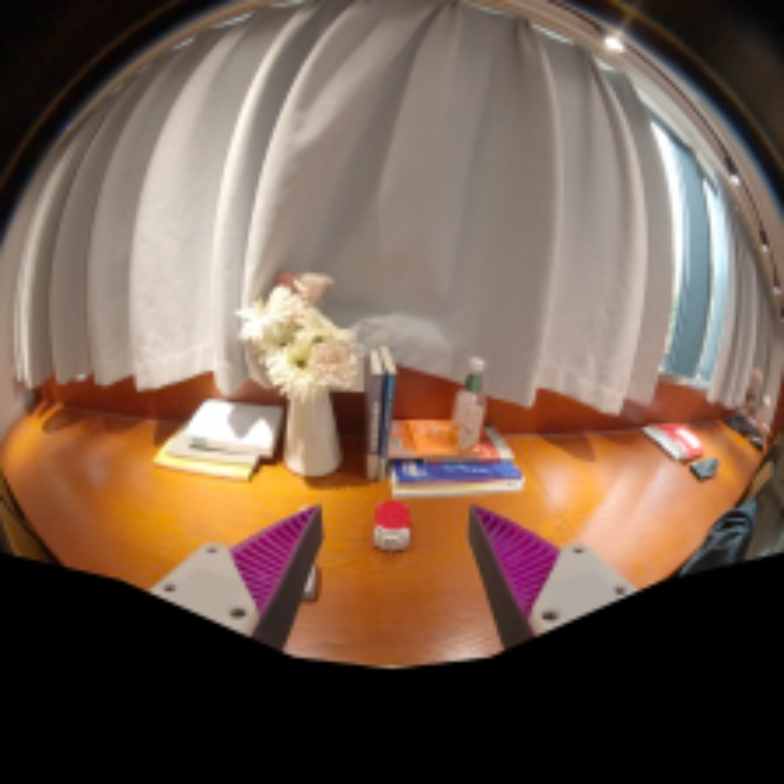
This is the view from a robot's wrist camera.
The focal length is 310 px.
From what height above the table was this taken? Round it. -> about 43 cm
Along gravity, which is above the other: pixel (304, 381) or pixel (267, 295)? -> pixel (267, 295)
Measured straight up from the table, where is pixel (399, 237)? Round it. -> about 49 cm
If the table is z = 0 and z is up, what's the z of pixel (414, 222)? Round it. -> about 53 cm
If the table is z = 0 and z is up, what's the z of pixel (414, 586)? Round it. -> about 0 cm
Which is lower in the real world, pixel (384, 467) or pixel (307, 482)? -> pixel (307, 482)
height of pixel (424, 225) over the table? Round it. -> about 52 cm
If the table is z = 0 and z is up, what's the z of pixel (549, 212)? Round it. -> about 59 cm
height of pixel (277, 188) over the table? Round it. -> about 57 cm
